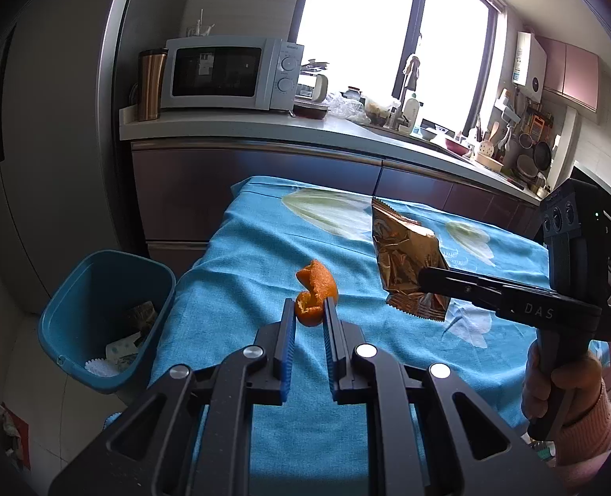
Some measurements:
**Question:** Which object lies further away from the lens, the microwave located at (229, 74) or the copper tumbler located at (149, 83)?
**Answer:** I'd go with the microwave.

**Question:** Need depth of the wrapper located at (406, 260) from the camera. A rough figure will do.
**Answer:** I'd estimate 18 cm.

**Question:** Depth estimate for the orange peel located at (316, 290), please. A rough figure will do.
**Answer:** The orange peel located at (316, 290) sits about 13 cm away.

**Question:** What is the depth value of the spot at (299, 369)? A rough figure will do.
**Answer:** It's 18 cm away.

**Question:** What is the distance between the camera and the spot at (233, 273)? A rough figure will do.
**Answer:** Its depth is about 24 cm.

**Question:** Quick one: depth of the spot at (240, 72)? A rough figure will do.
**Answer:** 57 cm from the camera.

**Question:** Need depth of the kitchen counter located at (344, 131) from the camera. A rough figure will do.
**Answer:** 62 cm, roughly.

**Question:** Find the distance between the blue tablecloth located at (246, 265) and the camera. A rough figure will do.
**Answer:** Estimated at 26 cm.

